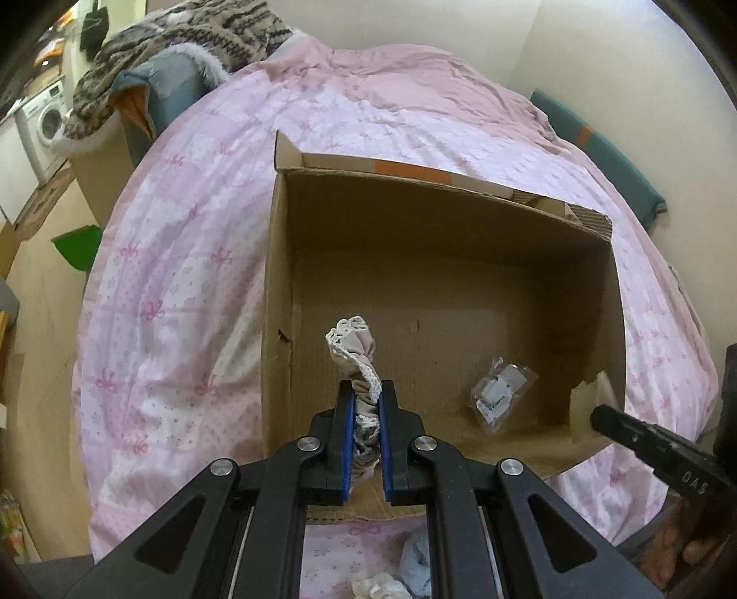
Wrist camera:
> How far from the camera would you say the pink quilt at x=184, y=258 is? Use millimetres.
245 millimetres
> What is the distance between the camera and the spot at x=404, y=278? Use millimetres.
246 millimetres
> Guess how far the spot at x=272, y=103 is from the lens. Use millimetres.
450 millimetres
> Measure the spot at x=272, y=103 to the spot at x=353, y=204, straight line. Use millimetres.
500 millimetres
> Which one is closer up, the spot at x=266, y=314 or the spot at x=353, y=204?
The spot at x=266, y=314
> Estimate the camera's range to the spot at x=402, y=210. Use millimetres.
175 millimetres
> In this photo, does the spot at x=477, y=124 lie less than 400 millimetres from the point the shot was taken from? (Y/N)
N
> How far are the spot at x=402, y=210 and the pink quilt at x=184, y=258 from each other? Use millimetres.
220 millimetres
